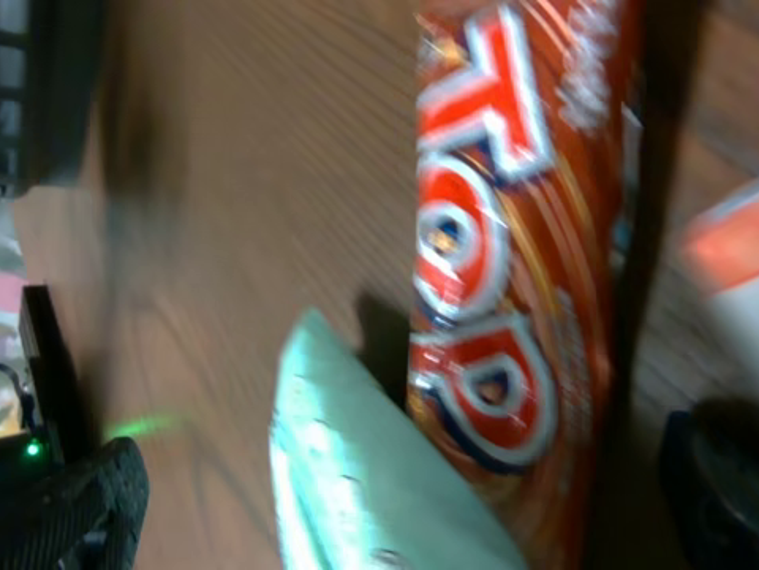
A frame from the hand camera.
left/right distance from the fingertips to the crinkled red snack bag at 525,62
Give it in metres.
Right 0.024 metres

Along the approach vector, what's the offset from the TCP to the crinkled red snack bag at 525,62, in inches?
About 1.0 inches

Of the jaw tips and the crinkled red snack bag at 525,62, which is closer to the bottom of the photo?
The jaw tips

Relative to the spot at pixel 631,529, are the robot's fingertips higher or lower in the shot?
Higher

